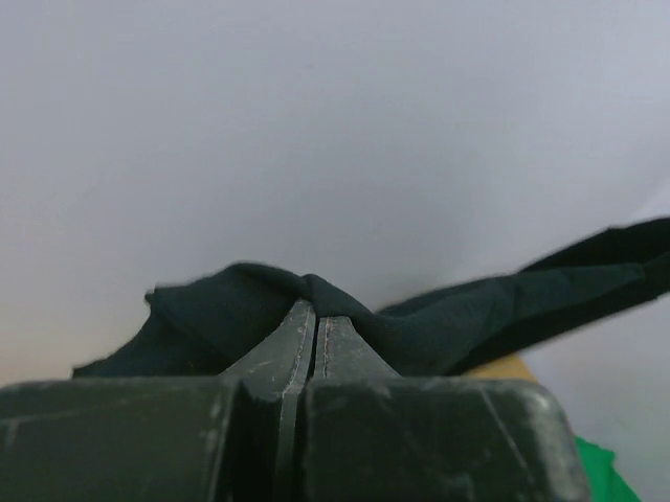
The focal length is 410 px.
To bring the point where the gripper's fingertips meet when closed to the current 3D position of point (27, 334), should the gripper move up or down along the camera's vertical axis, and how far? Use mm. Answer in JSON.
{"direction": "down", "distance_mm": 62}

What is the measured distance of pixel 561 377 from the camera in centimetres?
86.1

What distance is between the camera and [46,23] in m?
0.234

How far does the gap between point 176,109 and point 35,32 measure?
0.288 ft

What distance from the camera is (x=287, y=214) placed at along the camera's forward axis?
0.418 meters

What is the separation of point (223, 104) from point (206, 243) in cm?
14.7

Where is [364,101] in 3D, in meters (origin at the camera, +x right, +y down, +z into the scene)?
(0.023, -0.135, 0.355)

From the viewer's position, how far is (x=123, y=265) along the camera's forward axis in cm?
38.7

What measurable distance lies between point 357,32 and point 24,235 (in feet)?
1.013

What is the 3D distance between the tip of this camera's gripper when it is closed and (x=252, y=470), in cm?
10.2

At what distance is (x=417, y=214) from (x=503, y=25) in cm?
21.4

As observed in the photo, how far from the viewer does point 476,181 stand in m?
0.491

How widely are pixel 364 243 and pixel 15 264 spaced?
345 millimetres

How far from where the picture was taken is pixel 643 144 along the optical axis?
0.565 m

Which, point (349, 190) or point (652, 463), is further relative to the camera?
point (652, 463)

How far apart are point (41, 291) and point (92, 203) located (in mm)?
116

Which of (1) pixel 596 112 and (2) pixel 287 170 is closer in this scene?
(2) pixel 287 170

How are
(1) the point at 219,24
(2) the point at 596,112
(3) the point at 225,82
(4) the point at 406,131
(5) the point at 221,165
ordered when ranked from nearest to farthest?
(1) the point at 219,24 < (3) the point at 225,82 < (5) the point at 221,165 < (4) the point at 406,131 < (2) the point at 596,112

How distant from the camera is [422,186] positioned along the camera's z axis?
1.520ft

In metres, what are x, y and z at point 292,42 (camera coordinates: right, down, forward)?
(-0.033, -0.156, 0.296)

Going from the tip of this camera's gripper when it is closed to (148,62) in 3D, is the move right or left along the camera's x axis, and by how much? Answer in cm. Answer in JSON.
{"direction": "left", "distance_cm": 12.0}

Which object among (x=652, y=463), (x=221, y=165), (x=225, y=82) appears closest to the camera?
(x=225, y=82)

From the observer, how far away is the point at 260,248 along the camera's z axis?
1.446 ft

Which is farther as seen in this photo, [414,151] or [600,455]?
[600,455]

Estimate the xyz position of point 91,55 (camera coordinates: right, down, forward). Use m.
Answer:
(-0.155, -0.126, 0.254)

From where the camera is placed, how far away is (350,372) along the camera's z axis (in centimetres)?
7.8

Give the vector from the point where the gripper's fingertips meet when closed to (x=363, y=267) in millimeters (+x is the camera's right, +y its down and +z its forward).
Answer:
(40, -3, 390)
